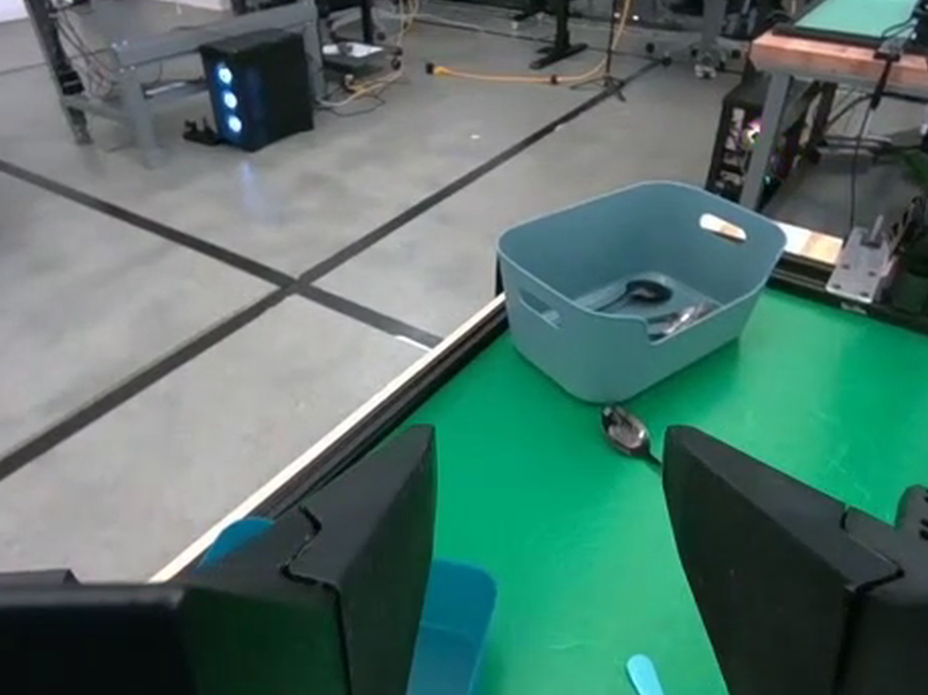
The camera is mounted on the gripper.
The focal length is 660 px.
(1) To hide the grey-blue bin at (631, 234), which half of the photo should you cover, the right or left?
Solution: Right
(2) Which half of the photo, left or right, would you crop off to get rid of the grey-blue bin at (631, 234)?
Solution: Right
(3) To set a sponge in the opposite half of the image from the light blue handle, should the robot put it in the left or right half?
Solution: Left
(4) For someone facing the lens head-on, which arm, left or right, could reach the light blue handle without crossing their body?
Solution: Left
